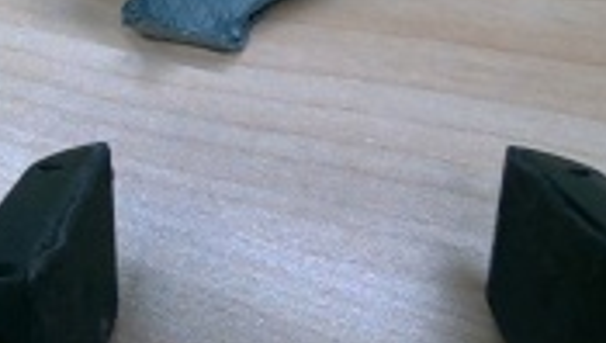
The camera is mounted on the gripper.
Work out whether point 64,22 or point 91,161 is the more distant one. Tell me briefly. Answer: That would be point 64,22.
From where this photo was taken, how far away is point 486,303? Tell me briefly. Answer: Estimated at 4.3 inches.
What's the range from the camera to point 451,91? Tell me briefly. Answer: I'd say 5.0 inches.
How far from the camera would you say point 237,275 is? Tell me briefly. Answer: Point 237,275 sits about 4.3 inches away.
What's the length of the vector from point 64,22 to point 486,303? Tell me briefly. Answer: About 3.3 inches.
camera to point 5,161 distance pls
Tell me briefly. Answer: 4.5 inches from the camera.
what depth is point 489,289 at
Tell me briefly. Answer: Roughly 4.3 inches.
